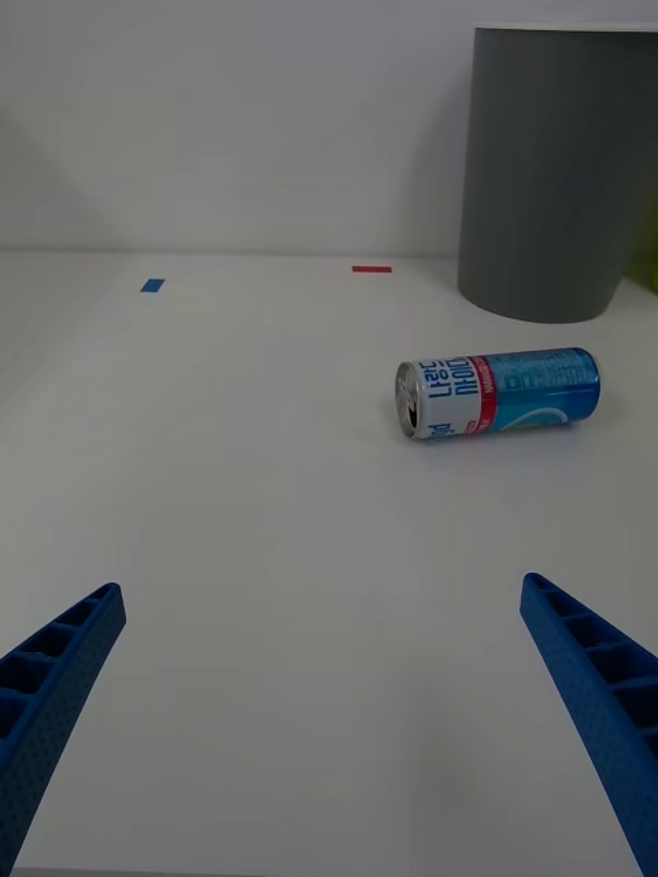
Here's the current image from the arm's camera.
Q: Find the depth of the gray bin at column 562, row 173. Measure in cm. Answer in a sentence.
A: The camera is separated from the gray bin at column 562, row 173 by 43.0 cm.
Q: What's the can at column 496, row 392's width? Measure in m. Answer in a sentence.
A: Side to side, the width of the can at column 496, row 392 is about 0.053 m.
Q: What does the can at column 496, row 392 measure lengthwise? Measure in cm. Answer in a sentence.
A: The estimated length of the can at column 496, row 392 is 13.8 cm.
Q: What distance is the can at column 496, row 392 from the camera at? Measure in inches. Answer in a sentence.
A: The camera is separated from the can at column 496, row 392 by 13.7 in.
